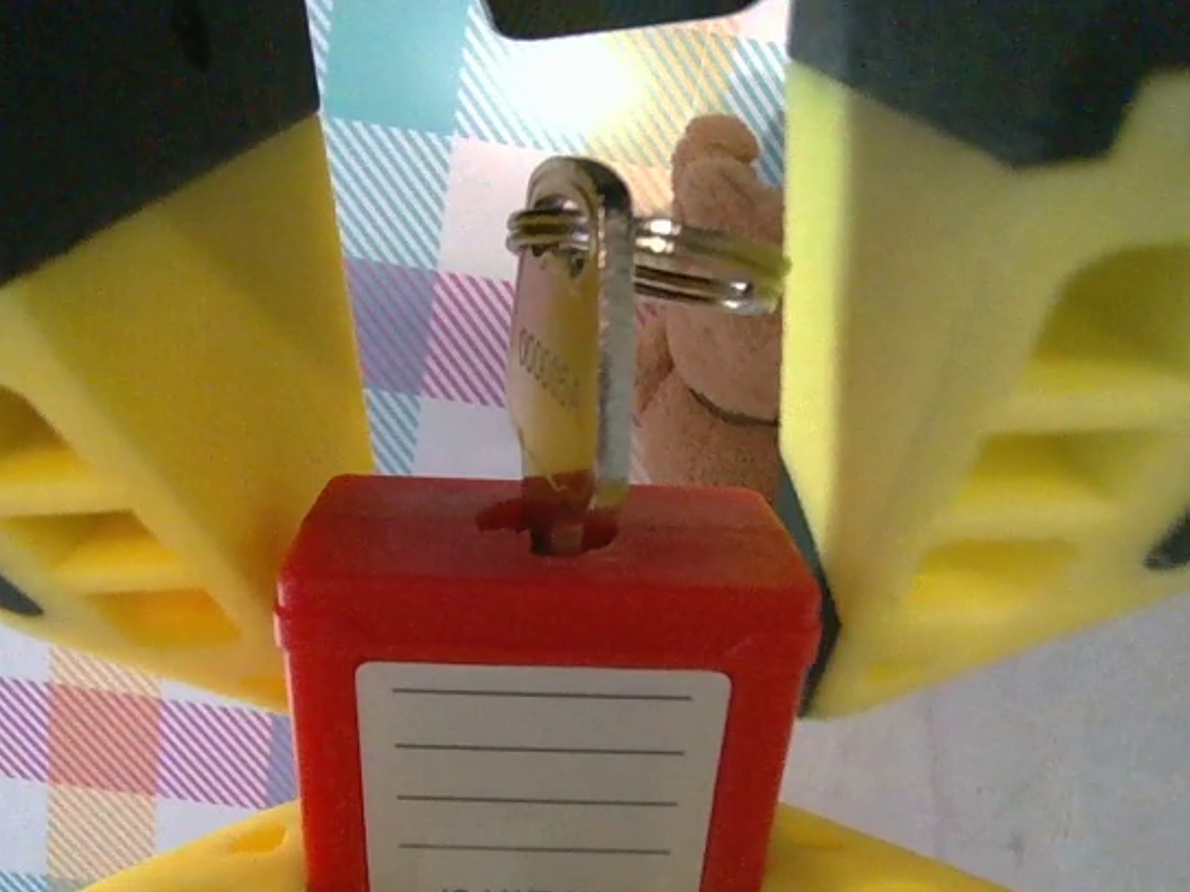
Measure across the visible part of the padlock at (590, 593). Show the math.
True size ≈ 3.7 cm
Endpoints: (283, 576), (817, 607)
Apparent size = √((817 − 283)² + (607 − 576)²) = 535 px
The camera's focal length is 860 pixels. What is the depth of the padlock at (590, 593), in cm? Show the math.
Distance = focal length × true size / apparent size = 860 × 3.7 / 535 = 5.9 cm
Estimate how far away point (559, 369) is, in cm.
6.5
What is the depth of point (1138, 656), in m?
0.250
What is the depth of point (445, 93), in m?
0.567
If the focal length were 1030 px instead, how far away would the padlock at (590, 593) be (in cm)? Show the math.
Distance = focal length × true size / apparent size = 1030 × 3.7 / 535 = 7.1 cm
